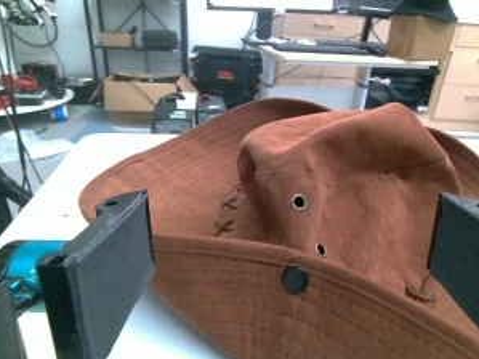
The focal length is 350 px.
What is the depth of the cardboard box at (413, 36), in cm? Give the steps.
True size ≈ 27.9 cm
Edges: (390, 33), (449, 43)
Size in the image = √((449 - 390)² + (43 - 33)²) = 60 px
Distance = focal length · true size / size in the image = 350 · 27.9 / 60 = 162.8 cm
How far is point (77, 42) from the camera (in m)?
2.966
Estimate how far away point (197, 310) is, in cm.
16.7
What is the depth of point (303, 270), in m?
0.158
